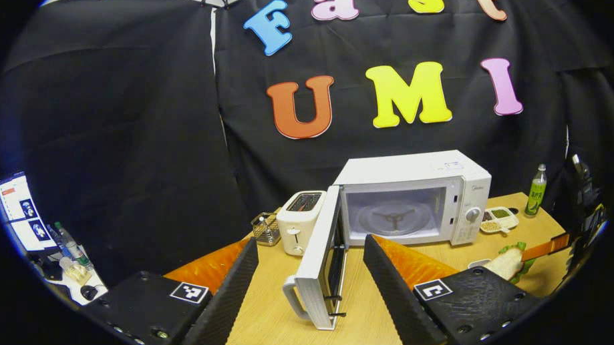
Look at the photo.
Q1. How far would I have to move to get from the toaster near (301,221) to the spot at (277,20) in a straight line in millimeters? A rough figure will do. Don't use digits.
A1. One thousand five millimetres

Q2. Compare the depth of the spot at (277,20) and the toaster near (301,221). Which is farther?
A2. The spot at (277,20)

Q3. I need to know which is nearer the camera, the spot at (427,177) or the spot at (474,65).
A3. The spot at (427,177)

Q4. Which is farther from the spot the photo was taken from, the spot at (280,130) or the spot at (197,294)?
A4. The spot at (280,130)

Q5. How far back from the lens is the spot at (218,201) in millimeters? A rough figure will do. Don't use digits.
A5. Nine hundred twenty-five millimetres

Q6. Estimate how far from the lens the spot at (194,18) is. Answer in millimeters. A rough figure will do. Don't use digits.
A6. Seven hundred sixteen millimetres

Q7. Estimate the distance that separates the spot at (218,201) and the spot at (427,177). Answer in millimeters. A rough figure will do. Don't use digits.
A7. Eight hundred fifty millimetres

